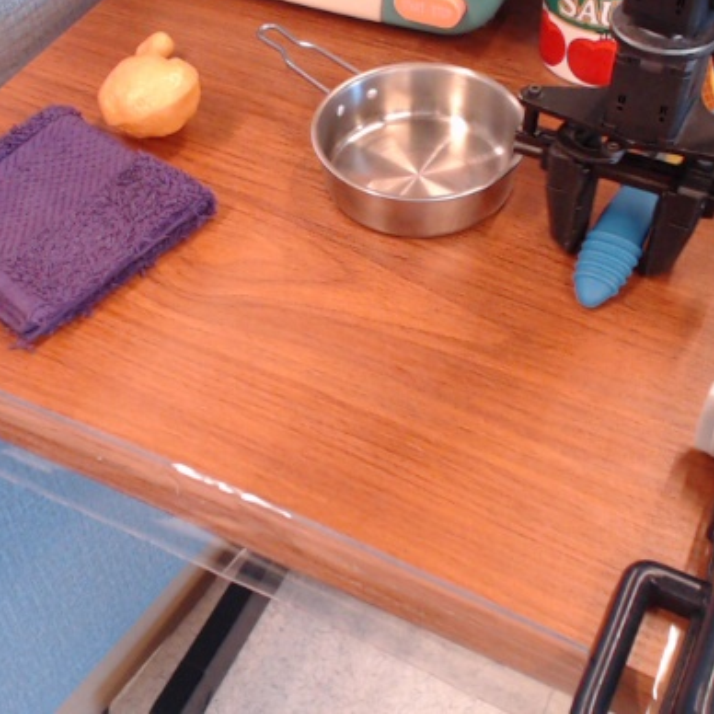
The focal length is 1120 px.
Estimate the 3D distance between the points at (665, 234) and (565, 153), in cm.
5.2
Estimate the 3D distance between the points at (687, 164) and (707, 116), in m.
0.02
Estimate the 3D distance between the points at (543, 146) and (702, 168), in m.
0.07
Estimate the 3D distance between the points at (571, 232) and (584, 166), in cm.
3.5
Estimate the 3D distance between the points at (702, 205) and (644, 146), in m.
0.03
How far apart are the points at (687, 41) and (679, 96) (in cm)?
2.4
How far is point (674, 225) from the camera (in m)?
0.45
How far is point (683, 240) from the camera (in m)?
0.45
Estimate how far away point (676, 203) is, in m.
0.44
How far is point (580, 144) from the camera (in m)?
0.46
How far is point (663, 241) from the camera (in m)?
0.46
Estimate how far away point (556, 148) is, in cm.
45.5
